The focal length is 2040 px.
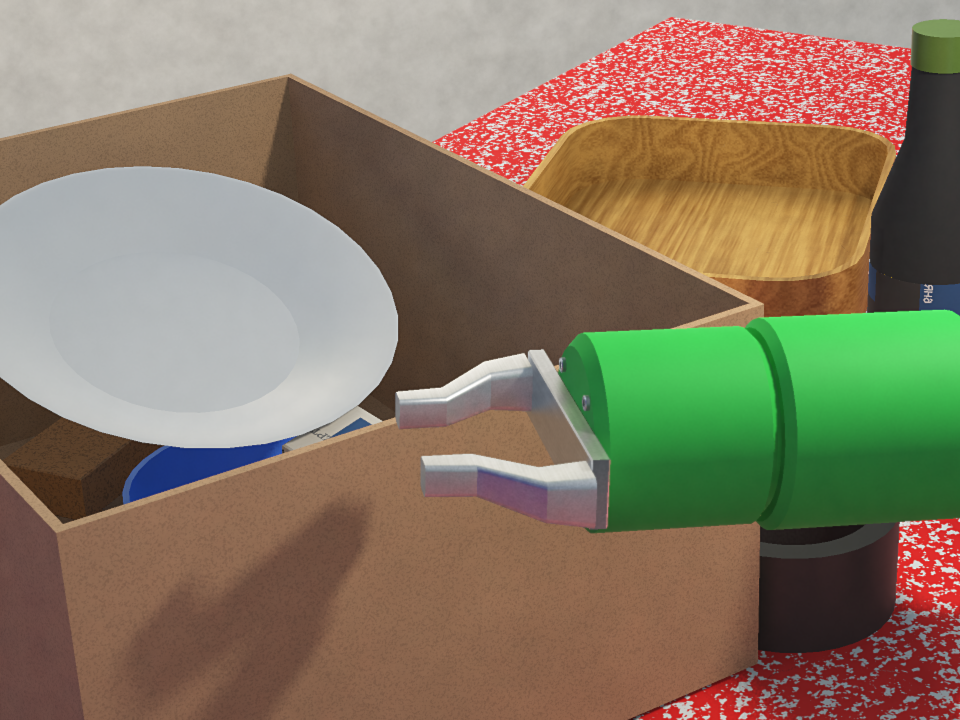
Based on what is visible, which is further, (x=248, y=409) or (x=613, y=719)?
(x=248, y=409)

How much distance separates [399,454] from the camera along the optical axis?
0.737 meters

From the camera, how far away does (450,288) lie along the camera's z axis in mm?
1022

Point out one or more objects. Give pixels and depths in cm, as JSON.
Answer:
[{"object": "box", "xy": [77, 467], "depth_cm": 101.7}]

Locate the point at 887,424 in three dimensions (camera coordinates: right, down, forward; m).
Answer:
(0.129, 0.020, 0.647)

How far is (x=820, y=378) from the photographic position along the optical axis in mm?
646

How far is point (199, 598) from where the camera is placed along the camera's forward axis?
711mm

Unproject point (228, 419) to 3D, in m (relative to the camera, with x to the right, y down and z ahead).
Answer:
(-0.111, 0.026, 0.905)

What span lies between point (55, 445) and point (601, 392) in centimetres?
47.7

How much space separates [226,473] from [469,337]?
331 millimetres

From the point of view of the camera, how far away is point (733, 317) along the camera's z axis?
31.73 inches

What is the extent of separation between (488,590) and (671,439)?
170 mm

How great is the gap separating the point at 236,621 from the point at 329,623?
3.9 cm

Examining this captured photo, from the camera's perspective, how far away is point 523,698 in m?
0.814

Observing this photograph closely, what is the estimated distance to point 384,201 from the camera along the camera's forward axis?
1.058 meters

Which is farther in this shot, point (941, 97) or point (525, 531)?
point (941, 97)

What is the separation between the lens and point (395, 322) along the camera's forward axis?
3.141 ft

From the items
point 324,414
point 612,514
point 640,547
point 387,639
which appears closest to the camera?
point 612,514
